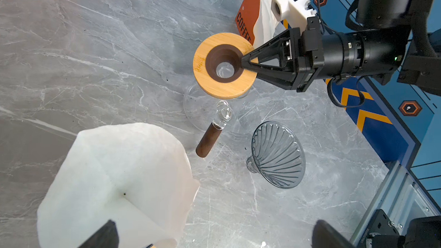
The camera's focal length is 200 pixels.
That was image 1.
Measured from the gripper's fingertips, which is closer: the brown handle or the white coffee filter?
white coffee filter

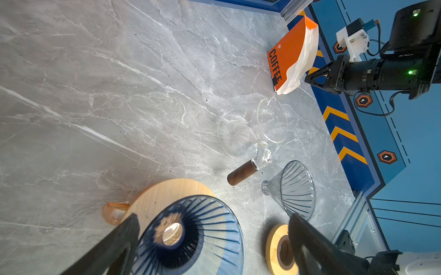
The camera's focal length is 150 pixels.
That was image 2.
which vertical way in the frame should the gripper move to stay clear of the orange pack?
down

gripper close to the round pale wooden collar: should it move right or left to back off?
right

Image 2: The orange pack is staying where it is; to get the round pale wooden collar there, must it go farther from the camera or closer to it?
farther

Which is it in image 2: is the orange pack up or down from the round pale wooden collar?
up

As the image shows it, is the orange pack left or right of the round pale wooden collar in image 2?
right

